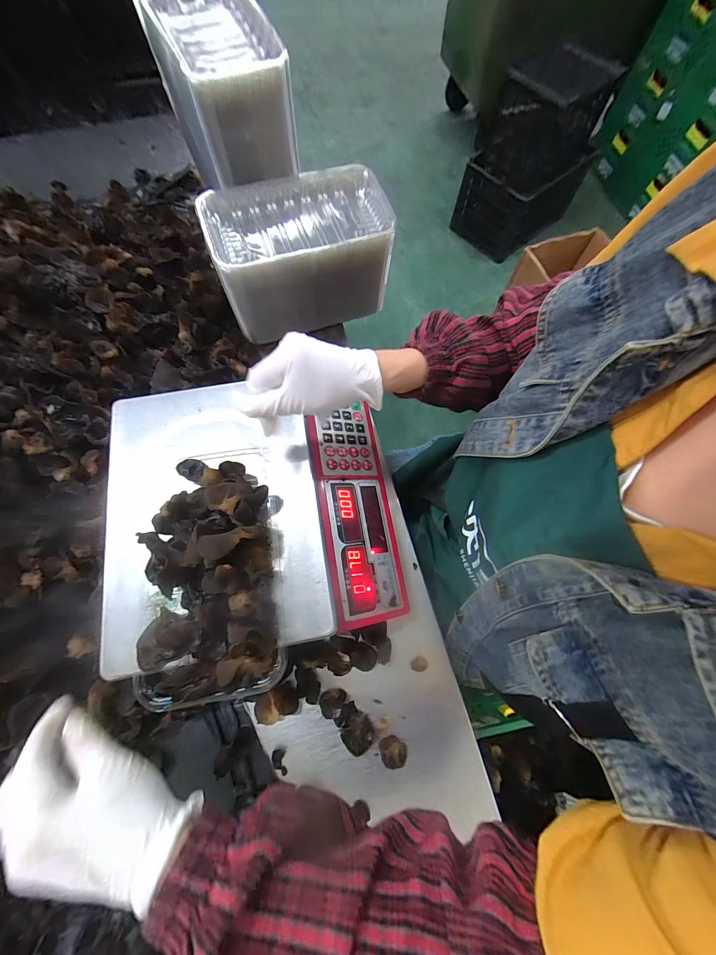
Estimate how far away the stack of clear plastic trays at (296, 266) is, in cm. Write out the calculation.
Endpoints: (215, 270), (396, 219)
True span ≈ 27.6 cm
Apparent span = √((396 - 215)² + (270 - 219)²) = 188 px
Focal length ≈ 320 px
Depth = focal length × true span / apparent span = 320 × 27.6 / 188 = 47.0 cm
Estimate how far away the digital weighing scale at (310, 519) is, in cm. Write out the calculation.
Endpoints: (104, 535), (396, 535)
True span ≈ 34.1 cm
Apparent span = 396 - 104 = 292 px
Depth = focal length × true span / apparent span = 320 × 34.1 / 292 = 37.4 cm
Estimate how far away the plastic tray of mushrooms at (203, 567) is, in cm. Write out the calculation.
Endpoints: (195, 459), (195, 707)
True span ≈ 23.5 cm
Apparent span = 707 - 459 = 248 px
Depth = focal length × true span / apparent span = 320 × 23.5 / 248 = 30.3 cm
